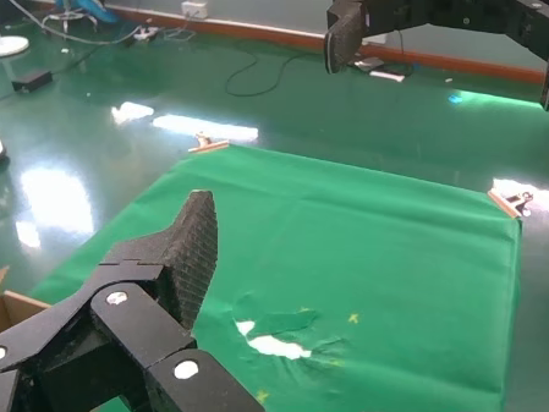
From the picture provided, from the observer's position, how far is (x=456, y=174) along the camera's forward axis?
227.6 cm

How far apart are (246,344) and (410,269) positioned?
0.797ft

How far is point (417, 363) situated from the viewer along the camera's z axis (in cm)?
59.7

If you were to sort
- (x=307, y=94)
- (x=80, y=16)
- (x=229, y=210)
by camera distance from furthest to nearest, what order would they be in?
(x=80, y=16), (x=307, y=94), (x=229, y=210)

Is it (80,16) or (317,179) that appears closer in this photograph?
(317,179)

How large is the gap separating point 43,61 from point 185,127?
133.1 cm

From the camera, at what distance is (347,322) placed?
652 mm

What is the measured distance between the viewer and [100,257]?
77.6 centimetres

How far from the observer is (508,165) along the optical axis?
2.317 m

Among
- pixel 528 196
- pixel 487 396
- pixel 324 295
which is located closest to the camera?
pixel 487 396

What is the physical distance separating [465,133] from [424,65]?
37.48 inches

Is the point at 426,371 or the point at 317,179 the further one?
the point at 317,179

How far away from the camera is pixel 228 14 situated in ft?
12.130

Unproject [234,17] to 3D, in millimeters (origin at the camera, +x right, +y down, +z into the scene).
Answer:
(-269, -1303, 3692)

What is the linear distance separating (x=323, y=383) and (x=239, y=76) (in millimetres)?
2848

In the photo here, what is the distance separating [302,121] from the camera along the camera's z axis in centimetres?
273.2

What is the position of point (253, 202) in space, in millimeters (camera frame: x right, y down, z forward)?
(-29, -7, 863)

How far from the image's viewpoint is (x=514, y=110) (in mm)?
2758

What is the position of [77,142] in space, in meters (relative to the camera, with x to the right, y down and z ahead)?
(-0.907, -0.303, 2.646)

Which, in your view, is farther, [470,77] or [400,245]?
[470,77]

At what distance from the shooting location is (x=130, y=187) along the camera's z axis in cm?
231.2

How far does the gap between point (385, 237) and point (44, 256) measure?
154.1 centimetres

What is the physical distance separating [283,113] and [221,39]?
125.2 cm
